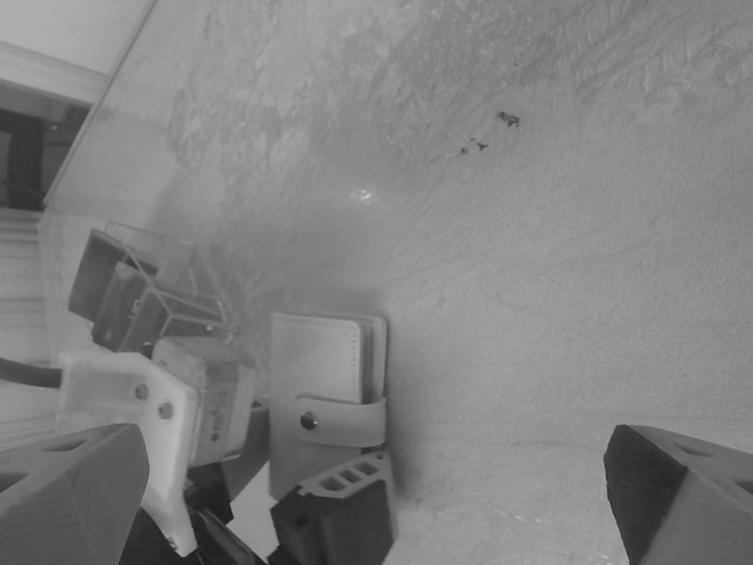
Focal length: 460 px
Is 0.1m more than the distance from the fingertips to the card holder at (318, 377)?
no
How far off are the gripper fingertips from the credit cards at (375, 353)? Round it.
About 0.14m straight-line.
